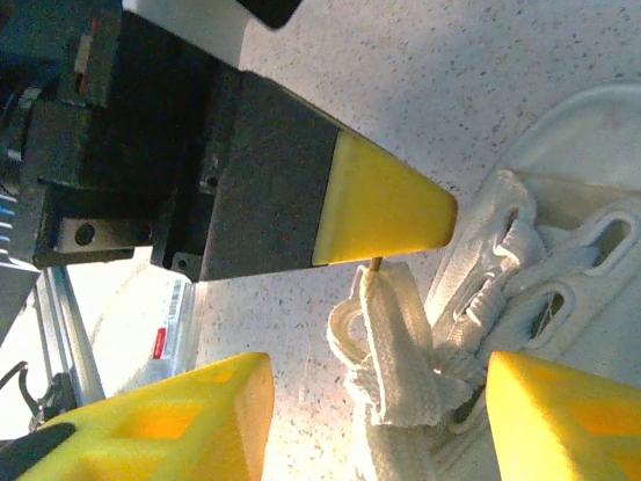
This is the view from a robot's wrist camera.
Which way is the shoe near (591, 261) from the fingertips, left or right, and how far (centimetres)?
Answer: Close to 6.8 cm right.
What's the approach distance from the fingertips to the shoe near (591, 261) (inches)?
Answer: Roughly 2.1 in ahead of the tips.
